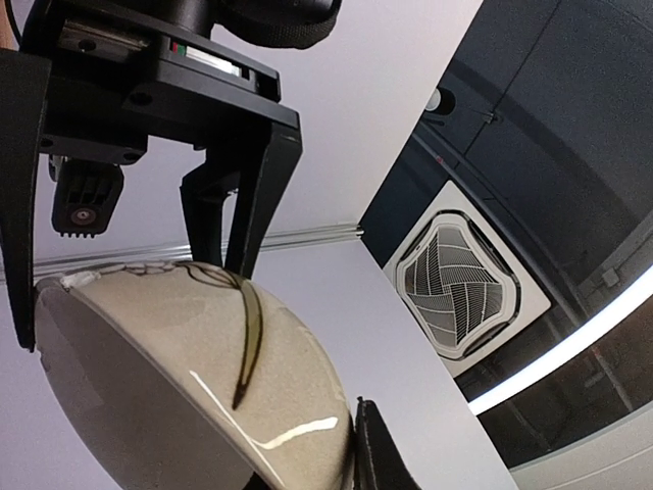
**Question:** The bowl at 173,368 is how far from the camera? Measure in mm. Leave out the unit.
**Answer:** 55

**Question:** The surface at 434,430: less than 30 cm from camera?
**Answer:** no

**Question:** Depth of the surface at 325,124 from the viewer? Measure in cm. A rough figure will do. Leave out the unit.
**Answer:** 65

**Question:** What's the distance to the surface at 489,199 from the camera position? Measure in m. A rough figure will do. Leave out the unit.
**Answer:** 2.01

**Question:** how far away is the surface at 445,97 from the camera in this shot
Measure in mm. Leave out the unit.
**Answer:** 1952

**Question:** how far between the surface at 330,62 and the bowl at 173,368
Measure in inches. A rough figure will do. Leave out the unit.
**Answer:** 23

